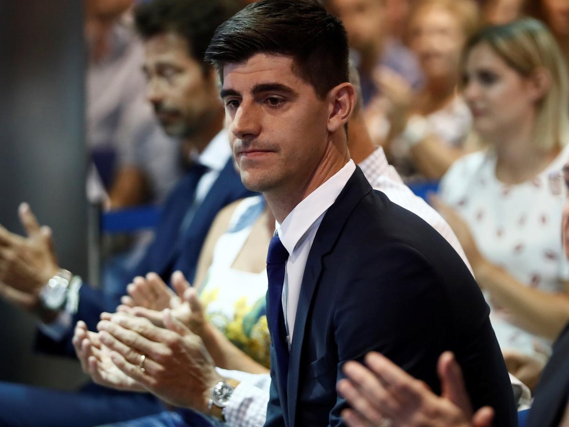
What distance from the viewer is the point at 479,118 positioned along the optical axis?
6.09m

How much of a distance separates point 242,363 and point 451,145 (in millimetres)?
4348

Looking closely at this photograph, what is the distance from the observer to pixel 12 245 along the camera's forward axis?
18.0 feet

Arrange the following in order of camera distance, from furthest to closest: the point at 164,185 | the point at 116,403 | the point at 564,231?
the point at 164,185 → the point at 116,403 → the point at 564,231

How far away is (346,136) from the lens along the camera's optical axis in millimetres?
3505

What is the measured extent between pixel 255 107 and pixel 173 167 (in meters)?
5.90

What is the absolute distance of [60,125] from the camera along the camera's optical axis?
6.13 meters

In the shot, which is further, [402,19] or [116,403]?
[402,19]

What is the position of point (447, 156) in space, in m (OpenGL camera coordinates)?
(0.72, 0.25, -8.05)

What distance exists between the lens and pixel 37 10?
19.8 feet

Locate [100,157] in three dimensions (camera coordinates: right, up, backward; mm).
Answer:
(-934, 286, -9301)

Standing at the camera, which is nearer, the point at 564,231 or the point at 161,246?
the point at 564,231

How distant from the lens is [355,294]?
115 inches

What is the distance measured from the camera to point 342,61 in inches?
134

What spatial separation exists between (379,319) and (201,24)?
137 inches

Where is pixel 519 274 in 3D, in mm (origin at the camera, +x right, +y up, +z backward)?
(697, -181, -5405)

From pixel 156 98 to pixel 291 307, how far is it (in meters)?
3.19

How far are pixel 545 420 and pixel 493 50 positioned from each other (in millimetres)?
3605

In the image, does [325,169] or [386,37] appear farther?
[386,37]

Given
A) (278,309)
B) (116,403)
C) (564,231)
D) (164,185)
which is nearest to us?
(564,231)

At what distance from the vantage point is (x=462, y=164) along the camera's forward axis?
21.1 feet

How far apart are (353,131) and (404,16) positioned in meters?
6.40

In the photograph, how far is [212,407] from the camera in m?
3.70
